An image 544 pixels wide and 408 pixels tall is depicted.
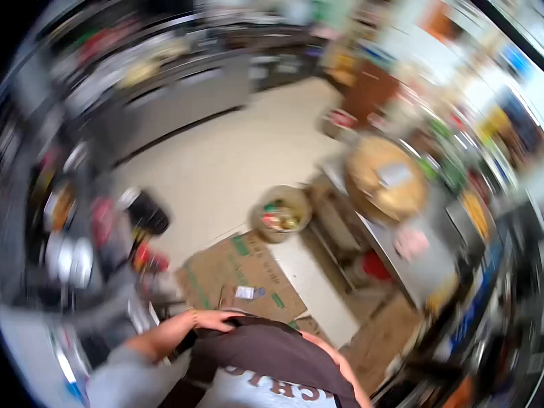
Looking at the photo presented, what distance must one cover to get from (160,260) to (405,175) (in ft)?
4.850

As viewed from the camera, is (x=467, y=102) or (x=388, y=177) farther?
(x=467, y=102)

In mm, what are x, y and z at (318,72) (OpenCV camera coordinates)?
(460, -1424, 1876)

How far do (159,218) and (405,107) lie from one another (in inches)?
74.63

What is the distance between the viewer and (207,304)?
48.66 inches

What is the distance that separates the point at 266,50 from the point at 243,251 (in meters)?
1.754

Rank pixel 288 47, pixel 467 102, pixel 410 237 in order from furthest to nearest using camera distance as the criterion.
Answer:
pixel 288 47, pixel 467 102, pixel 410 237

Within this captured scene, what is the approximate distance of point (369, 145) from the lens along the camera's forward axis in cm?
78.6

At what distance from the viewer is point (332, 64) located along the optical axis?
1.736 metres

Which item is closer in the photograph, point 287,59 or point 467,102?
point 467,102

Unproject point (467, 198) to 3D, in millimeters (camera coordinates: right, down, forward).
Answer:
(1048, -37, 755)

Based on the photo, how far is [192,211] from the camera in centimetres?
156.6

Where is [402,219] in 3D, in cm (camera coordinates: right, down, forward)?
(50.0, 5.8, 68.9)

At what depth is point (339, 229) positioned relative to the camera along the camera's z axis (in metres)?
1.105

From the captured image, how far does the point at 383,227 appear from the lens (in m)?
0.723

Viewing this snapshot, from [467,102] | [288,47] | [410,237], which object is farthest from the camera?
[288,47]

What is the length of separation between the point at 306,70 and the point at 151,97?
1522 mm

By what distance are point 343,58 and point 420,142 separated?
51.29 inches

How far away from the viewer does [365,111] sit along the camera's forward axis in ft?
5.129

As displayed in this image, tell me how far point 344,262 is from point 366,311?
0.472m

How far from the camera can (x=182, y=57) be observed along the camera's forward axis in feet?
3.715

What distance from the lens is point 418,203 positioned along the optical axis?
70.1cm
